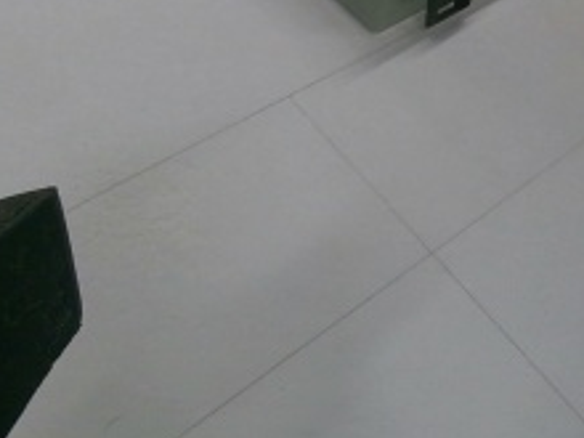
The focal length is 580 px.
Determine whether the point at (295, 163) is positioned at a distance of less than 10 centimetres from the camera. -> No.
If you stretched a string from the point at (309, 134) straight to the point at (362, 197), how long would it be? -> 4 centimetres.
Straight-line distance, the point at (157, 232) to the point at (248, 11)? -> 12 centimetres.
